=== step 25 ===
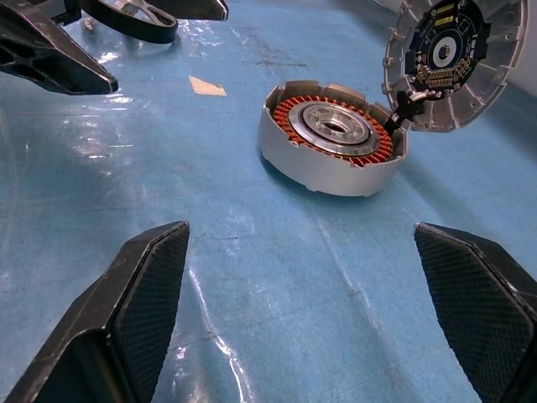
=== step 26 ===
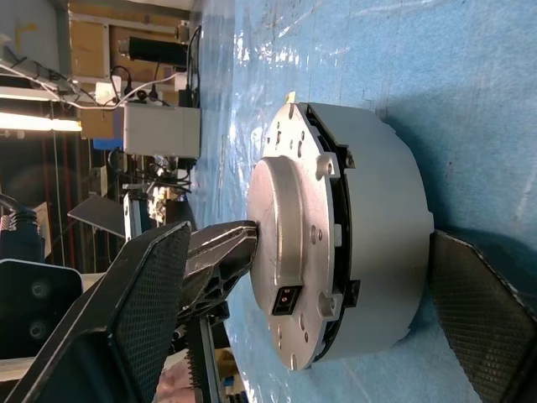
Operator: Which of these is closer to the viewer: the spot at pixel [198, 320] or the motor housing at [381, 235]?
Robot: The motor housing at [381, 235].
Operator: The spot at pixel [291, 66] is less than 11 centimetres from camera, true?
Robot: No.
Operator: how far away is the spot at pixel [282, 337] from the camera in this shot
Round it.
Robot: 13 centimetres.
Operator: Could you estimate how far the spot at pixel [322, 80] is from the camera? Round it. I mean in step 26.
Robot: 19 centimetres.
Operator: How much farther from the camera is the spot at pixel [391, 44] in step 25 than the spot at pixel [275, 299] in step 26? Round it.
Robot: 11 centimetres.
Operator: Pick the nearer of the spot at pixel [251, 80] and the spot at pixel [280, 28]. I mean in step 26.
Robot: The spot at pixel [280, 28].
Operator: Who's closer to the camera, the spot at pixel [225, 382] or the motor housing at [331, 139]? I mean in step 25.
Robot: The spot at pixel [225, 382].
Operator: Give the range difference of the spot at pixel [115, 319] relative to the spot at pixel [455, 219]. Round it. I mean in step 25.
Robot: -17 centimetres.
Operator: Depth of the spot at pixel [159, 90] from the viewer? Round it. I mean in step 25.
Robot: 27 centimetres.
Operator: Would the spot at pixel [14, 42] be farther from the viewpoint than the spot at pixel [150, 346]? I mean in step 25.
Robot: Yes.
